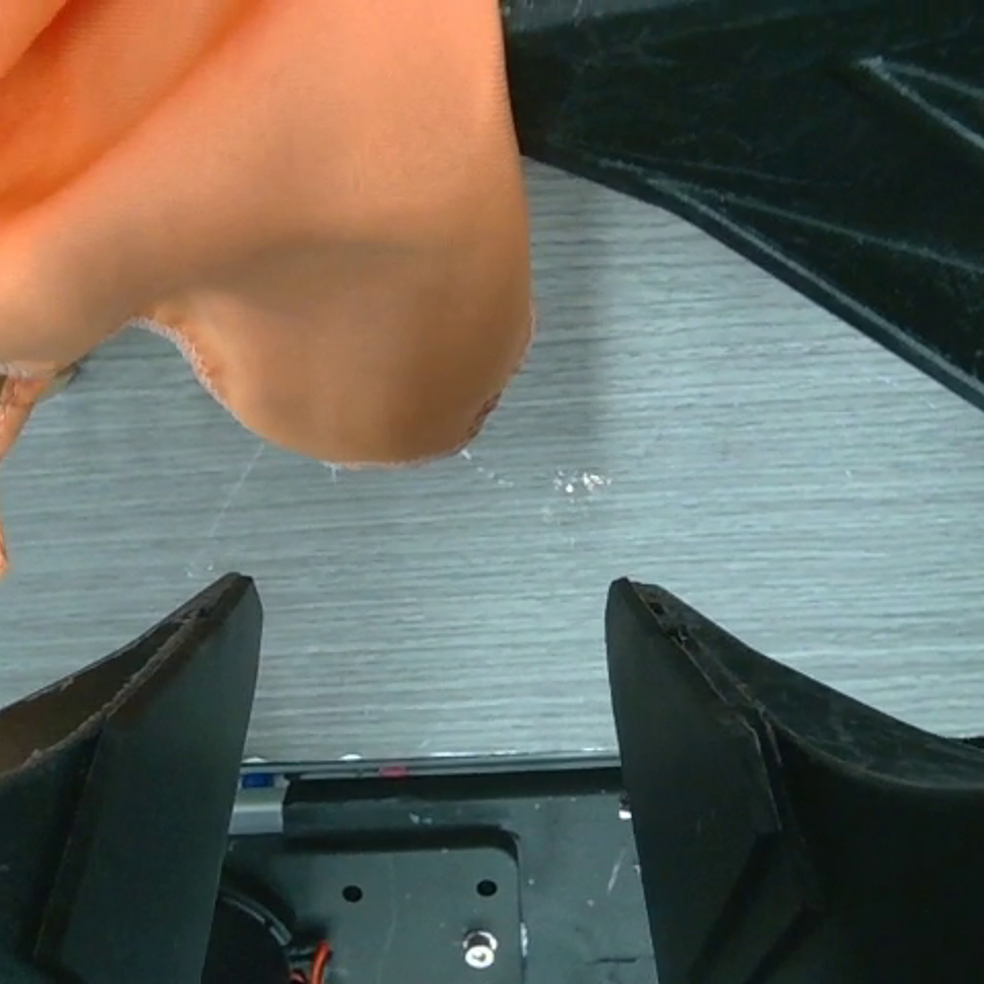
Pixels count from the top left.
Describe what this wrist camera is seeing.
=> A piece of orange fabric hangs over or lies on a grey surface with a fine streaked, wood-like grain. Two dark gripper fingers reach in from the bottom corners, and another dark angular part is at the top right. Below the edge of the surface there is a dark panel with holes, a screw and a bit of red wire.
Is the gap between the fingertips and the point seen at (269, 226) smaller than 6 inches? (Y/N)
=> Y
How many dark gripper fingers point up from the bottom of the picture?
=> There are two.
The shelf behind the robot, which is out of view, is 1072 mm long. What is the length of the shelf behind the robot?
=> The shelf is 1072 mm long.
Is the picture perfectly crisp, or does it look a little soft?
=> It looks a little soft, with fine detail smoothed over in places.
